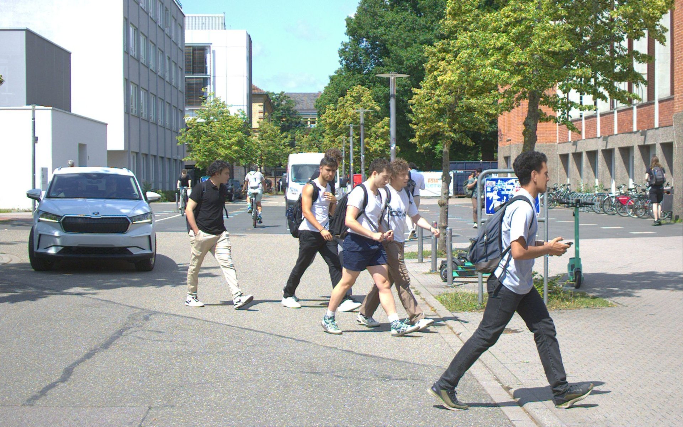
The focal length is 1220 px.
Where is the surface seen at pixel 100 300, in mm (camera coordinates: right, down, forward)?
(-3020, 1141, 15384)

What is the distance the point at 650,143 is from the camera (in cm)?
4651

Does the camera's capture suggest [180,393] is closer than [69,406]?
No

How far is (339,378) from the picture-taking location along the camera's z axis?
968cm

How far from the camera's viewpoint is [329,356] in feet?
35.8

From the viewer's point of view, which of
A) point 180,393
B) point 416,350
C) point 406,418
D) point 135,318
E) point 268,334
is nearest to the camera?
point 406,418

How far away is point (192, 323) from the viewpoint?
43.3 ft

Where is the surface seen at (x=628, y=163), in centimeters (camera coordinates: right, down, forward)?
(1181, -184, 4980)

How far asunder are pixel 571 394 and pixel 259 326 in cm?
538

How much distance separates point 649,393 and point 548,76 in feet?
16.8

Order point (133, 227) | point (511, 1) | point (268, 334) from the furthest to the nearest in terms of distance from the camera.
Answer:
point (133, 227)
point (511, 1)
point (268, 334)

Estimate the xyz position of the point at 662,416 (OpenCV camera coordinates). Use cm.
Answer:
(216, 137, 812)

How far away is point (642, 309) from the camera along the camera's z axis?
14238mm

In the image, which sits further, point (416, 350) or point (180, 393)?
point (416, 350)

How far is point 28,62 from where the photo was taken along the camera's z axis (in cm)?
5507

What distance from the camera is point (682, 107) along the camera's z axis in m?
42.2

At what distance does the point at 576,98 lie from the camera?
14139mm

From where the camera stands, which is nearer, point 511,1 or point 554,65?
point 554,65

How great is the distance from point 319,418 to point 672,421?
232 cm

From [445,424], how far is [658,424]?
1.37 meters

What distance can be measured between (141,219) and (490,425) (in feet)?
37.3

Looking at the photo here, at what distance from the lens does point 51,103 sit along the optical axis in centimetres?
5770

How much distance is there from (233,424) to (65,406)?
4.27ft
